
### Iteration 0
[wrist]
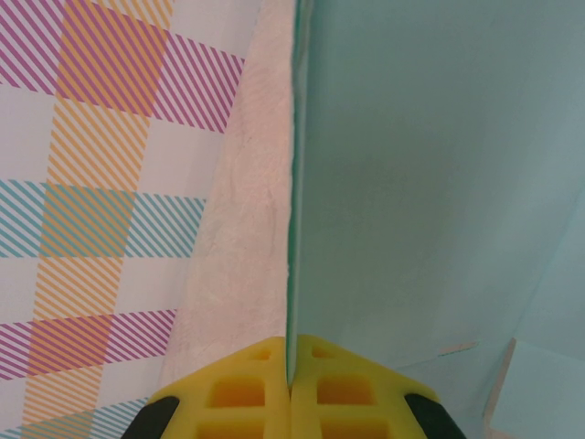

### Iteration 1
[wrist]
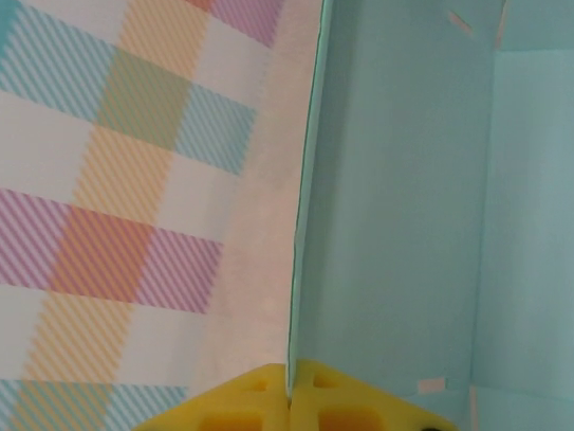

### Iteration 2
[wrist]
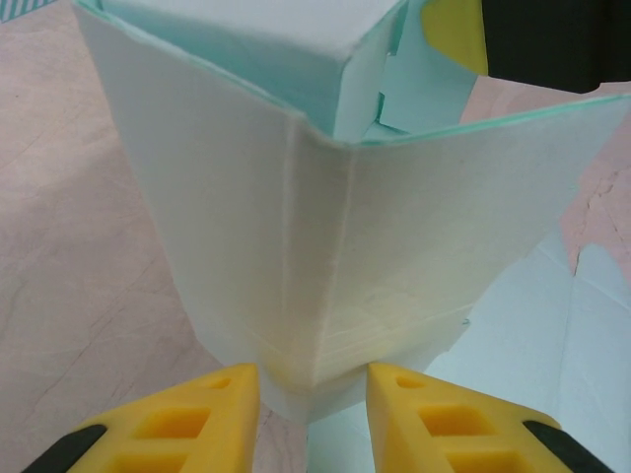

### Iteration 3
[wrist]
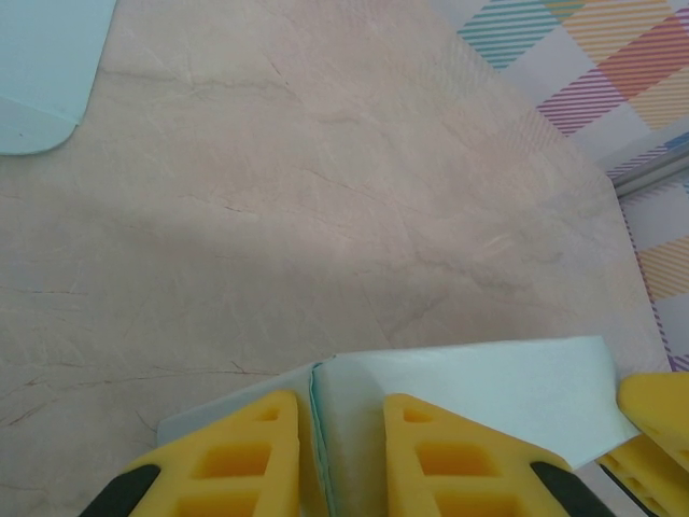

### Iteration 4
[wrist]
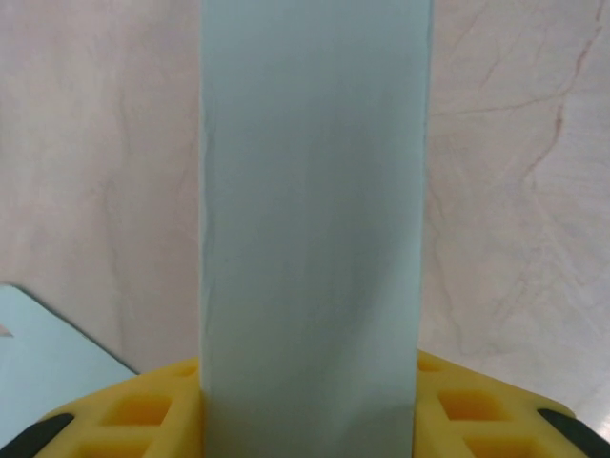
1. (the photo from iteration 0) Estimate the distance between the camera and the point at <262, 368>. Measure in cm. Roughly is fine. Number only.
7
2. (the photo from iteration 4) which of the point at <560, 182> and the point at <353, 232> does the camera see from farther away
point at <560, 182>
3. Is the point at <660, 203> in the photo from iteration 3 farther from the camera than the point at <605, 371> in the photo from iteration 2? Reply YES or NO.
YES.
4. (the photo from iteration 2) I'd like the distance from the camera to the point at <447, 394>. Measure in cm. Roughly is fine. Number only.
7
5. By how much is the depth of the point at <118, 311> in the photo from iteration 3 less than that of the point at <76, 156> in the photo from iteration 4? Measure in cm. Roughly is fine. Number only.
8
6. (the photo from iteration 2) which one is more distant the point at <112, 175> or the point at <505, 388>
point at <112, 175>
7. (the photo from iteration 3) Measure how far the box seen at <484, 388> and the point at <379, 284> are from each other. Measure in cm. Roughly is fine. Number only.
14
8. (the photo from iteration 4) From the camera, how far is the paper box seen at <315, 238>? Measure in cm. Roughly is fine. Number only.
6
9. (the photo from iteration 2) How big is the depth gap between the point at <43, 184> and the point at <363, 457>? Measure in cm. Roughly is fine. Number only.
8
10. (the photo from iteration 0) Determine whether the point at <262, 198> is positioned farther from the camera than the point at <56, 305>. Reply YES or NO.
NO.
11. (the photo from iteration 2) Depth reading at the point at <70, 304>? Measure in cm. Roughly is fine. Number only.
24
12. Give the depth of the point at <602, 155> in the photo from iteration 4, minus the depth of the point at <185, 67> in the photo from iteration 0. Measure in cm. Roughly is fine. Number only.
-24
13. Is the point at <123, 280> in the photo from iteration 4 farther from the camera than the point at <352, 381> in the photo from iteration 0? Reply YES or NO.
YES.
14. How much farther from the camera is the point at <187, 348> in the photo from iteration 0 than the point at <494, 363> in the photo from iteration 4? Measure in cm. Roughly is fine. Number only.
31
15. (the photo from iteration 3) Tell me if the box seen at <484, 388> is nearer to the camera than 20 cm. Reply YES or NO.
YES.
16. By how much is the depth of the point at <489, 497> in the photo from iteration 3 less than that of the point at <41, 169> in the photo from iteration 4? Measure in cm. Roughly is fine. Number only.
21
